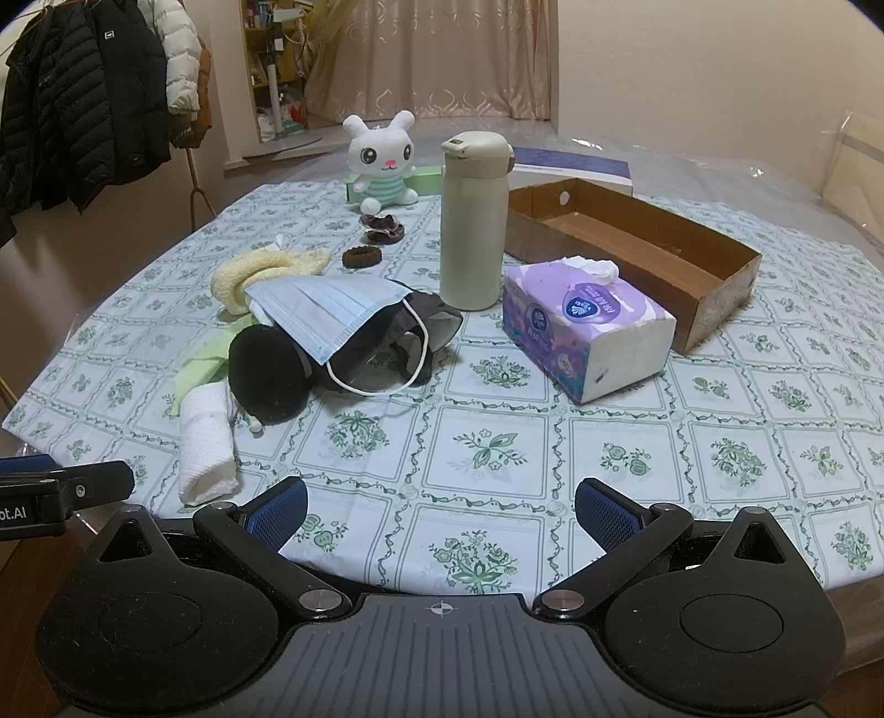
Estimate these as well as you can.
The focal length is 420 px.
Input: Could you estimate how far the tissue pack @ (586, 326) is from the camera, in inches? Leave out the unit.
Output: 11.1
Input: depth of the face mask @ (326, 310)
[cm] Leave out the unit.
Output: 32.2
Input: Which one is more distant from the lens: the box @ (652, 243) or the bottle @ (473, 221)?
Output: box
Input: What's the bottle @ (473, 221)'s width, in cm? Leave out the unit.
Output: 6.4
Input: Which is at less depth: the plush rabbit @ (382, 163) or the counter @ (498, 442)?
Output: counter
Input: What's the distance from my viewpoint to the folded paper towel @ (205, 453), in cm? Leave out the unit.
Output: 26.0
